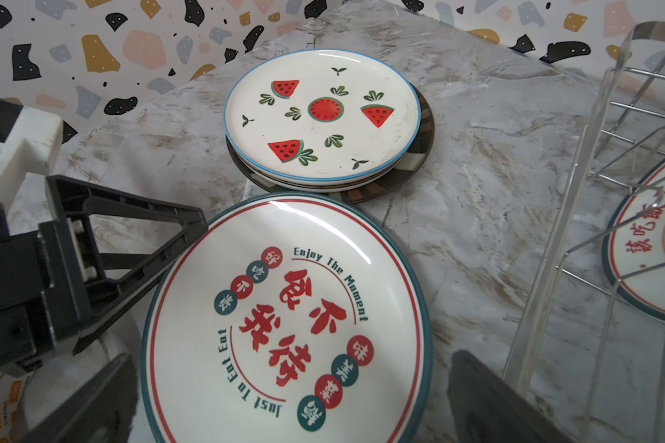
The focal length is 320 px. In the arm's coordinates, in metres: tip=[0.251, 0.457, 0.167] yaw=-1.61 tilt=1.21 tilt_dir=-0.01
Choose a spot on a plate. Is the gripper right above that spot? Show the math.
Plate: at (286, 365)
Going straight down, the gripper lands at: (311, 434)
Gap right in the picture ≈ -0.015 m
Gap up in the picture ≈ 0.037 m
Picture right, in the arm's axes = (cos(yaw), sin(yaw)) = (cos(-1.61), sin(-1.61)) = (-0.039, -0.999)
Picture up, in the arm's axes = (-sin(yaw), cos(yaw)) = (0.999, -0.039)
Move = gap right * picture right + gap up * picture up = -0.015 * (-0.039, -0.999) + 0.037 * (0.999, -0.039) = (0.038, 0.014) m
New position = tip + move = (0.251, 0.457) + (0.038, 0.014) = (0.289, 0.471) m
Length of the move = sqrt(0.038^2 + 0.014^2) = 0.040 m
Lined up (within 0.02 m)? 0.040 >= 0.02, so no
